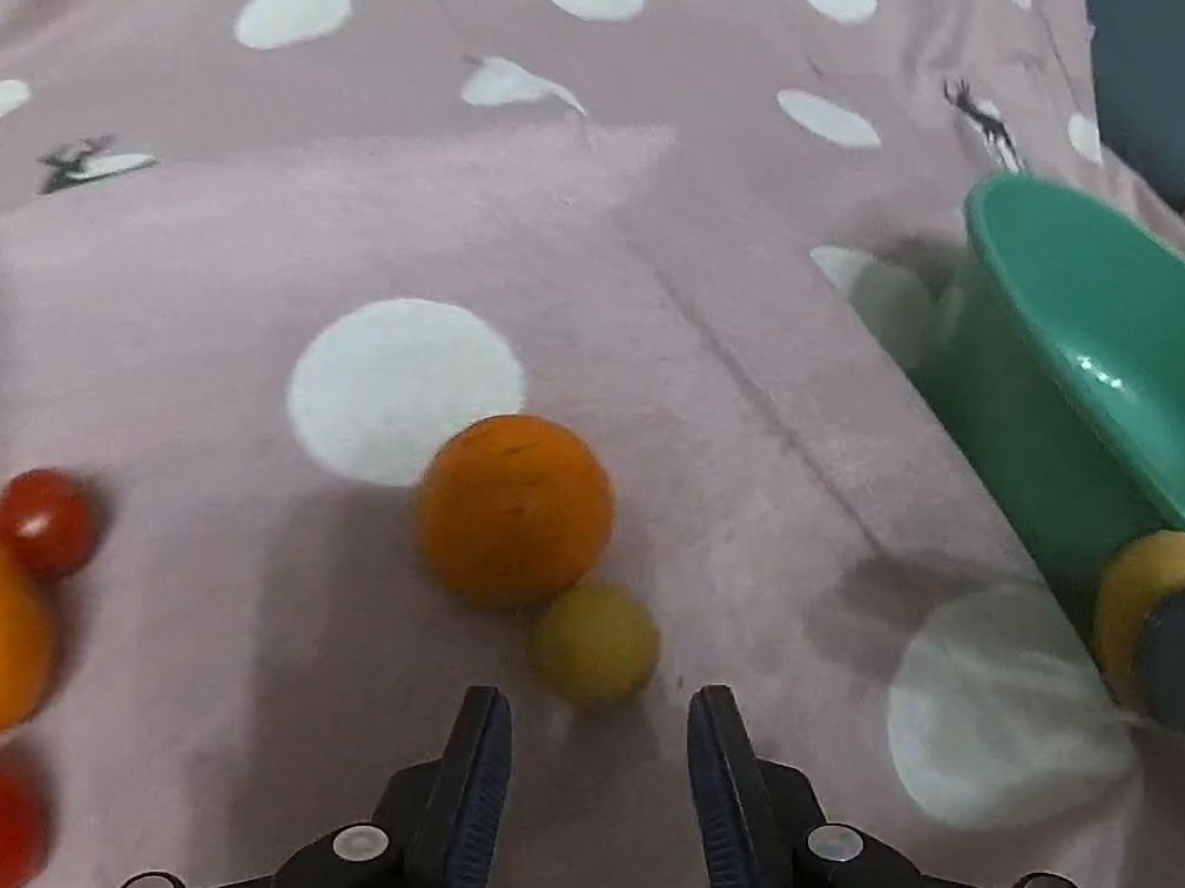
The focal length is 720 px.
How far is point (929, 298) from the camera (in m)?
0.281
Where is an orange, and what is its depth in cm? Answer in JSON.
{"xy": [513, 508], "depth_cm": 14.4}
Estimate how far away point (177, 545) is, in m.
0.158
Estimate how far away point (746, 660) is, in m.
0.169
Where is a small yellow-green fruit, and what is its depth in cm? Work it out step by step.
Location: (596, 640)
Endpoints: (543, 678), (649, 612)
Apparent size = sqrt((649 - 543)**2 + (678 - 612)**2) = 125 px
Real size ~ 2.7 cm
Distance = focal length * real size / apparent size = 720 * 2.7 / 125 = 15.6 cm
